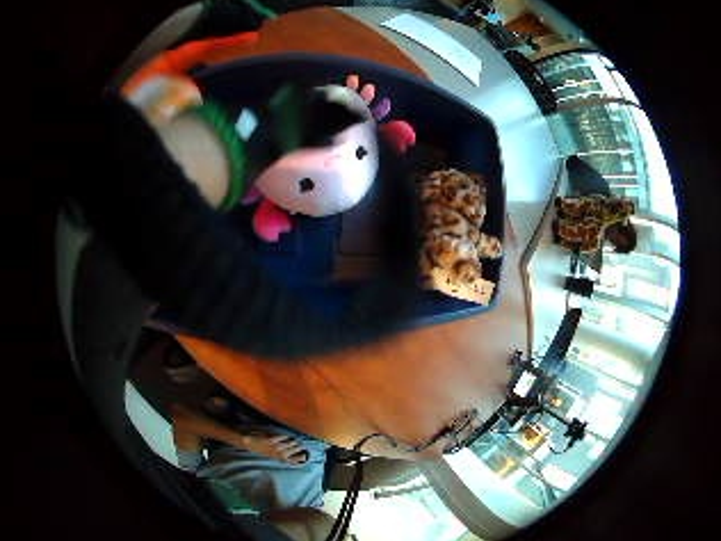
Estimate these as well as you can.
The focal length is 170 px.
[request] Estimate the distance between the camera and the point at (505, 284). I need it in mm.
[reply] Approx. 322 mm
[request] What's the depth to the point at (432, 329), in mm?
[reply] Approx. 288 mm
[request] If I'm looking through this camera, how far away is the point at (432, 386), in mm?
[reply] Approx. 309 mm
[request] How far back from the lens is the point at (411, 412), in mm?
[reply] Approx. 307 mm
